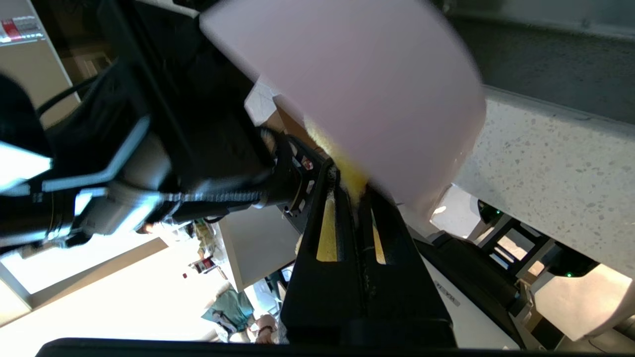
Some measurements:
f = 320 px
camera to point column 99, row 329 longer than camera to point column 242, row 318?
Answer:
No.
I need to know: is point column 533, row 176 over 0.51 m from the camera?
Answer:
No.
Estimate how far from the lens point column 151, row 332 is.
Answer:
3.25 m.
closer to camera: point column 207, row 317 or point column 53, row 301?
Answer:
Point column 53, row 301.
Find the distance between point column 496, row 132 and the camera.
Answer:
0.27 m.
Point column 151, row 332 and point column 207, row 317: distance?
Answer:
0.66 m.
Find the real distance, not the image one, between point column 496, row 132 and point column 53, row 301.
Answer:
3.98 m.
